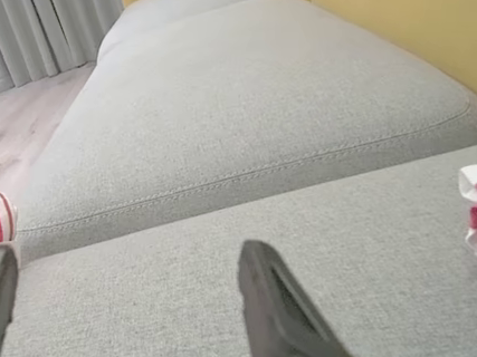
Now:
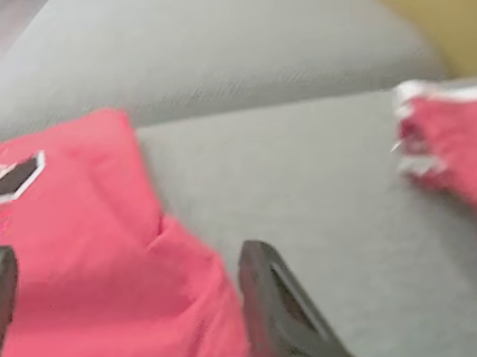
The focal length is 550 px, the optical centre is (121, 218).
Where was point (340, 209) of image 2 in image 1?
[417, 306]
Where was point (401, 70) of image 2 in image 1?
[452, 129]
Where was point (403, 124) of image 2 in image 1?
[475, 210]
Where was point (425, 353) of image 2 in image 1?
out of view
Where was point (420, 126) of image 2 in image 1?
out of view
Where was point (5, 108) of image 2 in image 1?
[48, 207]
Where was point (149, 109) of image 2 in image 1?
[191, 194]
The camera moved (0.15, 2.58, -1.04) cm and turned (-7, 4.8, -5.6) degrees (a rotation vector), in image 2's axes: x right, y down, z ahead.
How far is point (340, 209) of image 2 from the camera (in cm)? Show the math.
Same point in image 1: (417, 306)
Lens distortion: small
With the camera's turn undone = (417, 306) rotated by (7, -4.8, 5.6) degrees = (350, 261)
Disparity in y = 261 − 209 = 52 px
Pixels from centre = 261 − 218 = 43 px
Depth = (focal length × move down − pixels from centre × move ahead) ÷ disparity = (550 × 2.58 − 43 × (-1.04)) ÷ 52 = (1419 − (-44.72)) ÷ 52 = 1463.72 ÷ 52 = 28.1 cm
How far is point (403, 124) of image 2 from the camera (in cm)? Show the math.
Same point in image 1: (475, 210)
Lens distortion: small
With the camera's turn undone = (475, 210) rotated by (7, -4.8, 5.6) degrees = (417, 176)
Disparity in y = 176 − 124 = 52 px
Pixels from centre = 176 − 218 = -42 px
Depth = (focal length × move down − pixels from centre × move ahead) ÷ disparity = (550 × 2.58 − (-42) × (-1.04)) ÷ 52 = (1419 − 43.68) ÷ 52 = 1375.32 ÷ 52 = 26.4 cm
